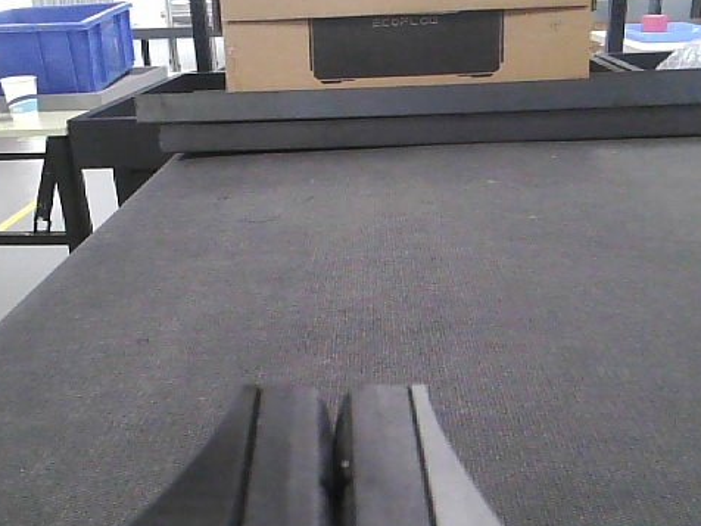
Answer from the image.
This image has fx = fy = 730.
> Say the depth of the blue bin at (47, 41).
144.5cm
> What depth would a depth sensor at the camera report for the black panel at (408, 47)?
92.5cm
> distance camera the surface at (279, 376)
43.3cm
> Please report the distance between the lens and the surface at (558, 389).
41.2cm
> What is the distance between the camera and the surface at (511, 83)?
91.1cm
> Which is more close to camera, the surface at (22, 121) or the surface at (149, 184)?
the surface at (149, 184)
